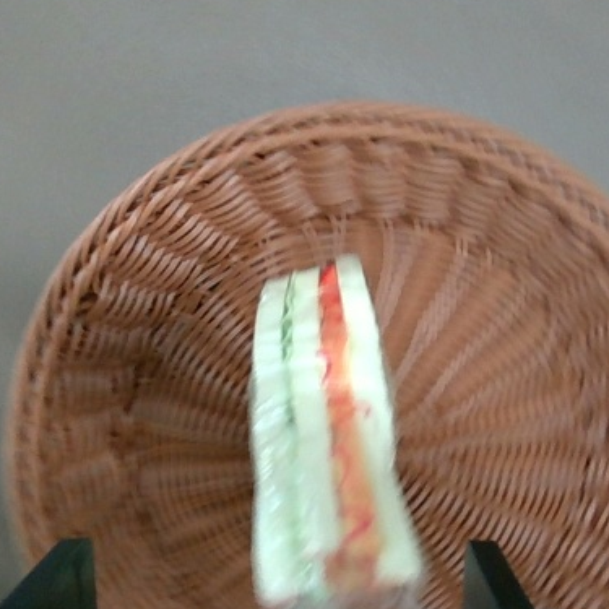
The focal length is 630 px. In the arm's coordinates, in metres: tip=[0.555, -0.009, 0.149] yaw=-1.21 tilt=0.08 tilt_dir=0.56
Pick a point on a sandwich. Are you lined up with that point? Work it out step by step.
Sandwich: pixel (330, 437)
Spot straight below the gripper: (293, 507)
Offset right in the image ≈ 0.012 m
Offset up in the image ≈ 0.018 m
Image right, in the arm's axes = (cos(yaw), sin(yaw)) = (cos(-1.21), sin(-1.21)) = (0.353, -0.936)
Image up, in the arm's axes = (-sin(yaw), cos(yaw)) = (0.936, 0.353)
Move = offset right * image right + offset up * image up = 0.012 * (0.353, -0.936) + 0.018 * (0.936, 0.353) = (0.021, -0.005) m
Target = tip + move = (0.555, -0.009) + (0.021, -0.005) = (0.576, -0.014) m
Distance to move = sqrt(0.021^2 + (-0.005)^2) = 0.022 m
Lined up (within 0.02 m)? 0.022 >= 0.02, so no
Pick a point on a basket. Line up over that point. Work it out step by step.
Basket: pixel (132, 372)
Spot straight below the gripper: (293, 507)
Offset right in the image ≈ -0.083 m
Offset up in the image ≈ 0.029 m
Image right, in the arm's axes = (cos(yaw), sin(yaw)) = (cos(-1.21), sin(-1.21)) = (0.353, -0.936)
Image up, in the arm's axes = (-sin(yaw), cos(yaw)) = (0.936, 0.353)
Move = offset right * image right + offset up * image up = -0.083 * (0.353, -0.936) + 0.029 * (0.936, 0.353) = (-0.002, 0.088) m
Target = tip + move = (0.555, -0.009) + (-0.002, 0.088) = (0.553, 0.079) m
Distance to move = sqrt((-0.002)^2 + 0.088^2) = 0.088 m
Lined up before the move (within 0.02 m)? 0.088 >= 0.02, so no
